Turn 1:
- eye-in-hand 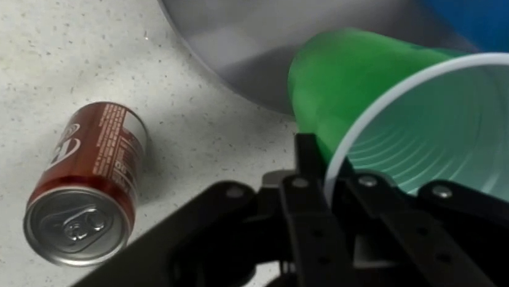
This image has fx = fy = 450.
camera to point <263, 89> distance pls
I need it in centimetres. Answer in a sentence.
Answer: I'd say 31.3 cm.
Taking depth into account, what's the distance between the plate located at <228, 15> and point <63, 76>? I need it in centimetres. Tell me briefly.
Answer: 12.0 cm or so.
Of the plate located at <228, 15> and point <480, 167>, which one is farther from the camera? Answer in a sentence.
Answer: My answer is the plate located at <228, 15>.
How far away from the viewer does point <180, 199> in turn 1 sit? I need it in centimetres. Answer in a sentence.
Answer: I'd estimate 36.0 cm.
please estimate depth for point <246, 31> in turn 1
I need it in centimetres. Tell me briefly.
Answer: 29.5 cm, roughly.
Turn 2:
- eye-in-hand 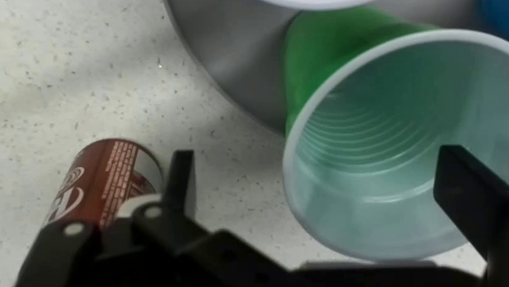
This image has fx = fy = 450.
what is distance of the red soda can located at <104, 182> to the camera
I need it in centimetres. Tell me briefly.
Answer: 22.7 cm.
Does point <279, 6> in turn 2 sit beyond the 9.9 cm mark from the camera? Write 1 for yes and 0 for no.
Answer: 1
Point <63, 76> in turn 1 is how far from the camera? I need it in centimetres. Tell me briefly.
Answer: Roughly 29.7 cm.
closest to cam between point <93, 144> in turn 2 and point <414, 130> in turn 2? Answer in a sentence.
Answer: Point <414, 130> in turn 2 is closer.
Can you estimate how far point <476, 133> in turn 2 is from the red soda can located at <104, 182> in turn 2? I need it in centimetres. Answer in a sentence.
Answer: That's roughly 17.3 cm.
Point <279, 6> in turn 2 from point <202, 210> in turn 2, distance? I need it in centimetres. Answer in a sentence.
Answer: My estimate is 14.5 cm.
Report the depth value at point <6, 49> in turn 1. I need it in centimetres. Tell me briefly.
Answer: Maybe 28.3 cm.
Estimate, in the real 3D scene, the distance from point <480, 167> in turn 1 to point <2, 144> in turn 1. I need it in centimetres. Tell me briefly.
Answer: About 30.2 cm, straight-line.
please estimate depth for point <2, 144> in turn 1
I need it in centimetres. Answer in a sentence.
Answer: It's 31.6 cm away.
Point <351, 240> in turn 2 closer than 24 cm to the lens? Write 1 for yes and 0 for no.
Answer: 1
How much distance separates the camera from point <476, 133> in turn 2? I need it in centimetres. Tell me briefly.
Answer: About 18.6 cm from the camera.
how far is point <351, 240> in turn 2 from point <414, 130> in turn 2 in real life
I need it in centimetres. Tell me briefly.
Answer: Close to 6.6 cm.
